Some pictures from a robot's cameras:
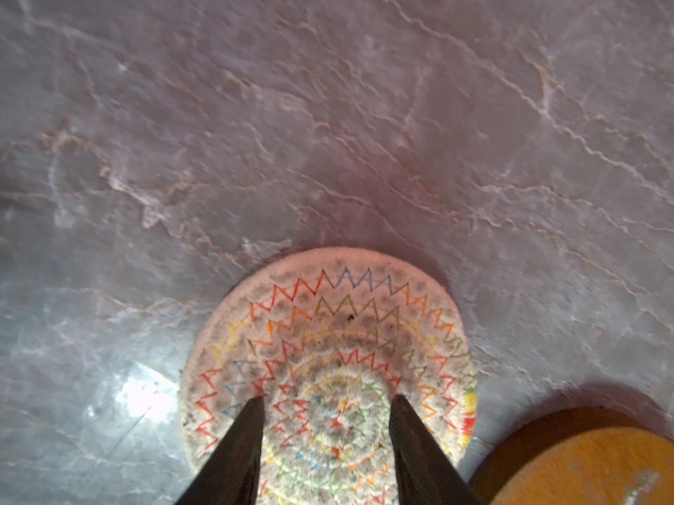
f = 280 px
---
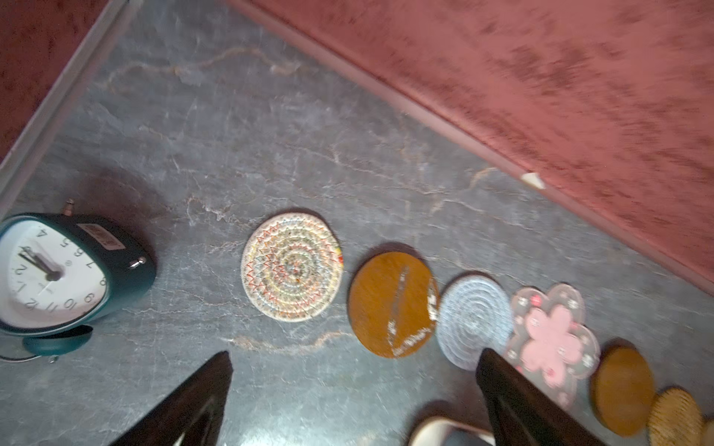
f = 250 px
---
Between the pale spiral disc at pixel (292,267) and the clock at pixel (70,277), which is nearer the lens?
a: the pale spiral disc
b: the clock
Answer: b
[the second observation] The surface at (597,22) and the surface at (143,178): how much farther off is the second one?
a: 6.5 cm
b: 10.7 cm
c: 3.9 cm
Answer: a
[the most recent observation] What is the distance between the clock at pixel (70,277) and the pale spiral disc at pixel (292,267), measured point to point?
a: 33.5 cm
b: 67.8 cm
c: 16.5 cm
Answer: c
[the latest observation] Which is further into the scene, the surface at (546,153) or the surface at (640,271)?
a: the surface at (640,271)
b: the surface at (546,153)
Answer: a
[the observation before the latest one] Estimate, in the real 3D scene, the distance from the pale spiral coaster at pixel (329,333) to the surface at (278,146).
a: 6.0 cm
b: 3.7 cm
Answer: a
